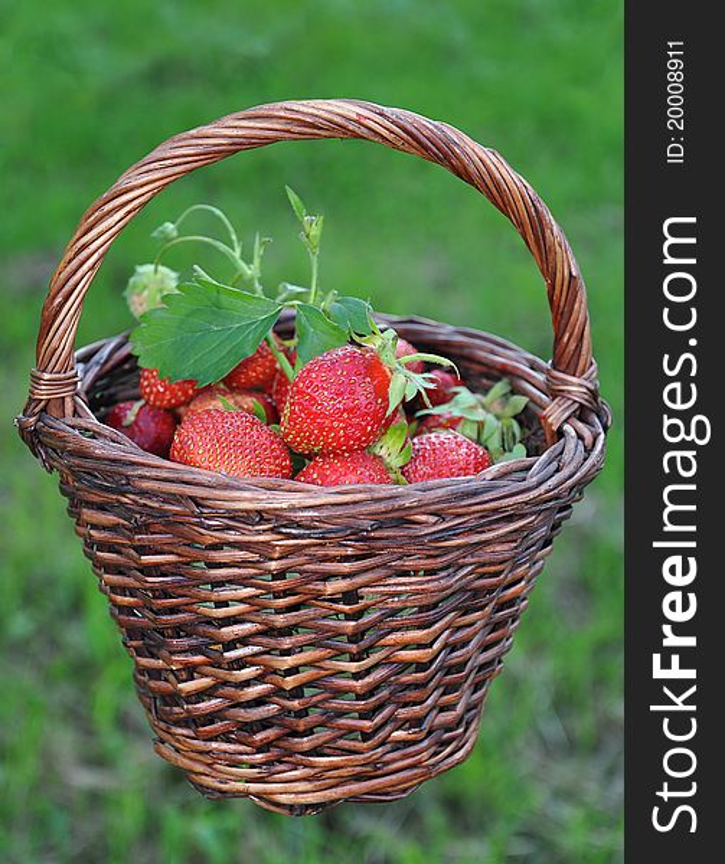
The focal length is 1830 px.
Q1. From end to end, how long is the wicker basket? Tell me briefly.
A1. About 22.5 cm.

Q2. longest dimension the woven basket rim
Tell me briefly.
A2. It's 17.1 cm long.

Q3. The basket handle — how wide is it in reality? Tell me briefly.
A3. Best guess: 15.8 cm.

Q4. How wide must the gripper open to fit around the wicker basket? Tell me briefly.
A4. About 15.3 cm, judging by the image.

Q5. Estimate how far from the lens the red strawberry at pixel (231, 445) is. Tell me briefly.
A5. Roughly 58.9 cm.

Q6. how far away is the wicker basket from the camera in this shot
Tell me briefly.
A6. The wicker basket sits about 54.9 cm away.

